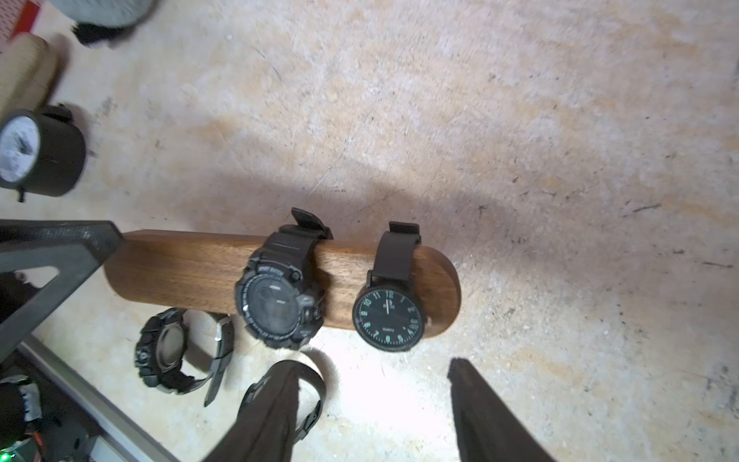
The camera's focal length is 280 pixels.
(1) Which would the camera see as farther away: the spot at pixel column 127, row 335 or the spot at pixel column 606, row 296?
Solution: the spot at pixel column 127, row 335
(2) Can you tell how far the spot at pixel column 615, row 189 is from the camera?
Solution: around 21.2 cm
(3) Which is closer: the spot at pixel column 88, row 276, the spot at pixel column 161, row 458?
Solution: the spot at pixel column 88, row 276
